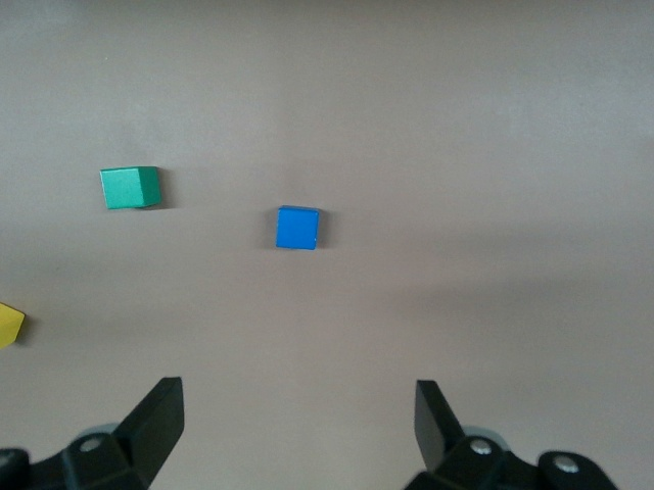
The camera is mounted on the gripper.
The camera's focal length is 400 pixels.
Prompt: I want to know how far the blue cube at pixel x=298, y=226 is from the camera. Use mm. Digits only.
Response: 491

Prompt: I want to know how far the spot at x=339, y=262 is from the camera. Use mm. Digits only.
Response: 554

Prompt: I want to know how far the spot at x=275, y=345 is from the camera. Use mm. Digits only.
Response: 578

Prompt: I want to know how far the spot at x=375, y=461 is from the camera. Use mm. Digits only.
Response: 616

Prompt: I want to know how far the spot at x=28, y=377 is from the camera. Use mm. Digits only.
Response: 588

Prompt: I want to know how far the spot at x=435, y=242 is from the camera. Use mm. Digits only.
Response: 548

